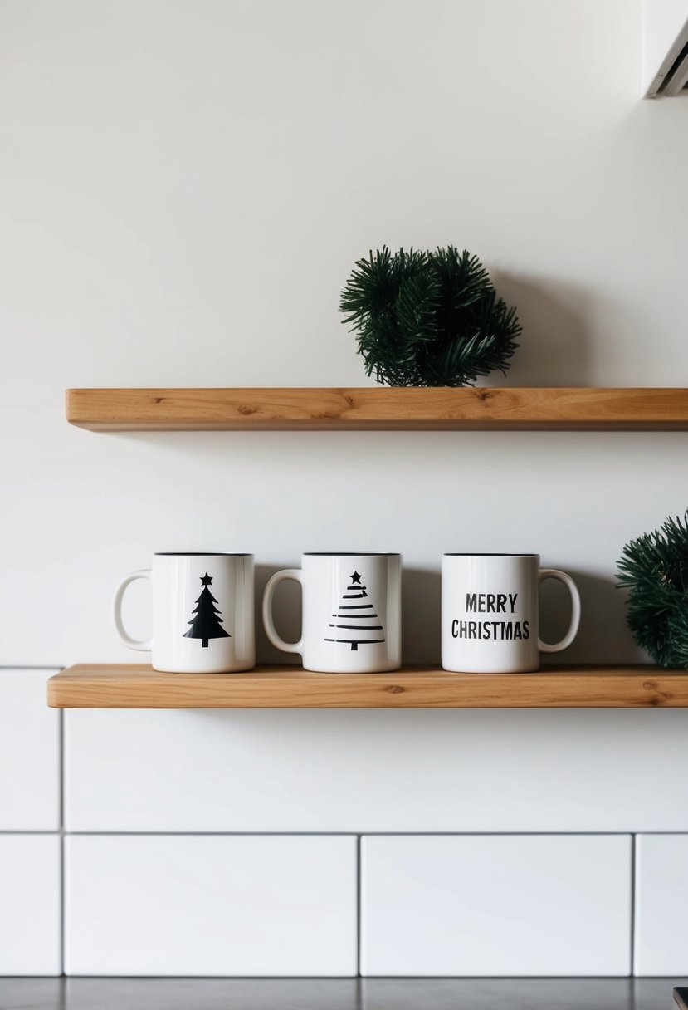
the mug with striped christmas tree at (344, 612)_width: 11.3 cm
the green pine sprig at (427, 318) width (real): 15.3 cm
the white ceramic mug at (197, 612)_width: 11.8 cm
